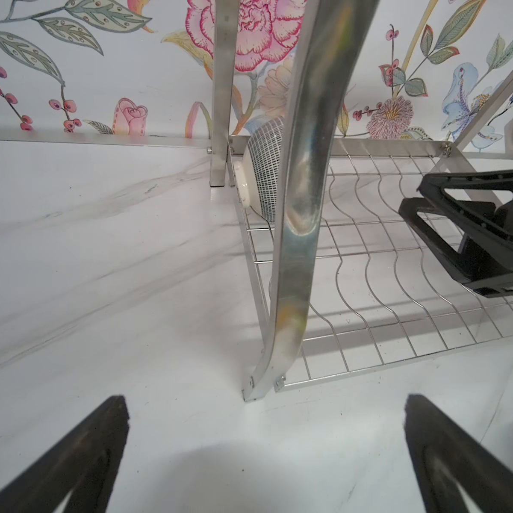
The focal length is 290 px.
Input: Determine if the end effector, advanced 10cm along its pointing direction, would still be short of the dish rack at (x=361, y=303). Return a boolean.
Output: true
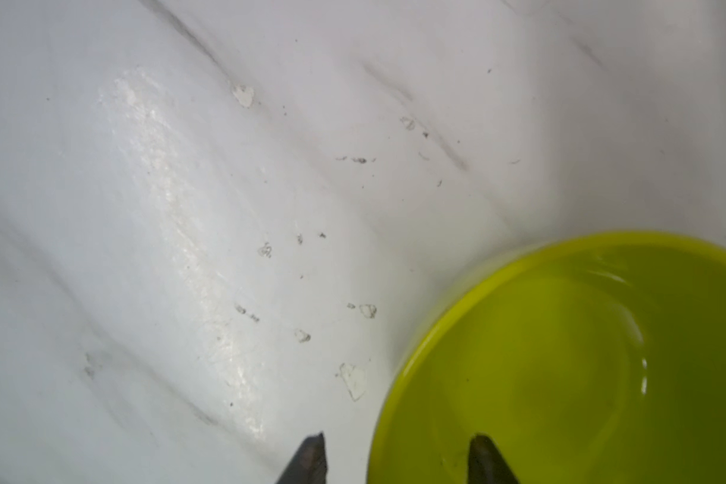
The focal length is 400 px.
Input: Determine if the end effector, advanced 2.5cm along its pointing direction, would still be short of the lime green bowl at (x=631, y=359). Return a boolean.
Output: true
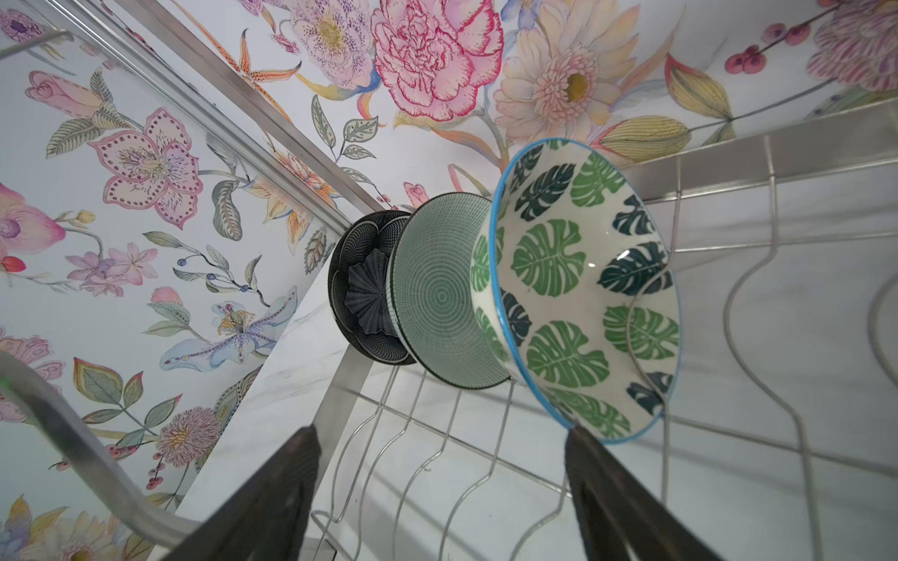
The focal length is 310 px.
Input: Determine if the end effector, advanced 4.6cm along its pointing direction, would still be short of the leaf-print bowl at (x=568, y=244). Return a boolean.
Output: true
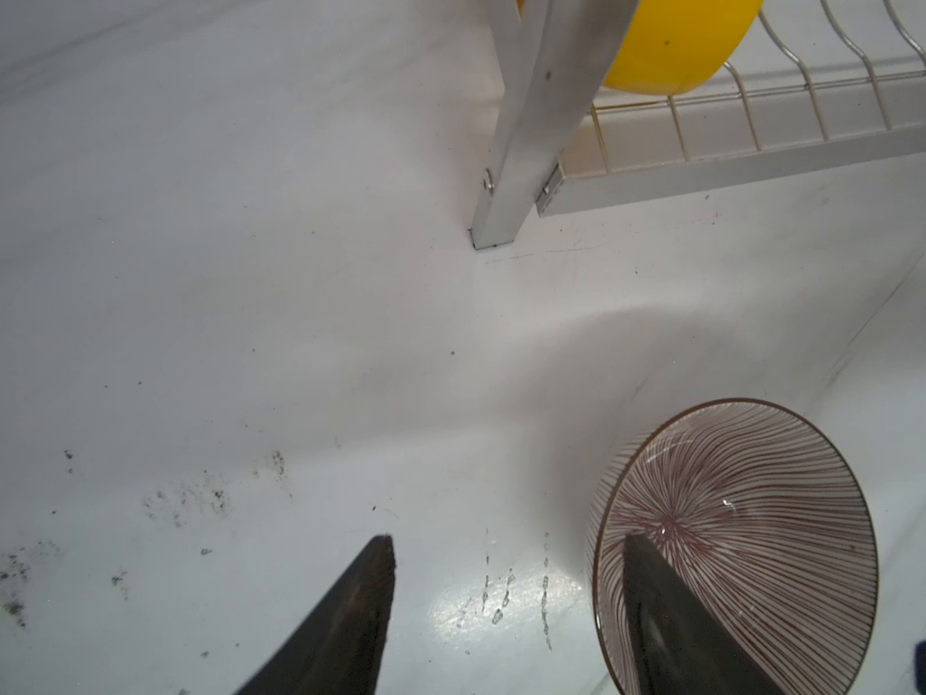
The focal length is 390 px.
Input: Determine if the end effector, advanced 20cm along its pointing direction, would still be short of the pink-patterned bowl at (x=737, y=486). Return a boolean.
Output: false
